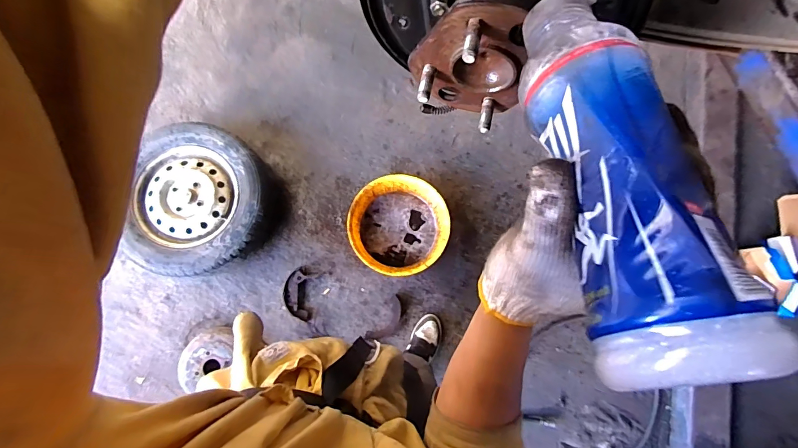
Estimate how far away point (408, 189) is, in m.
1.371
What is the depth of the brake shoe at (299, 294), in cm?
140.6
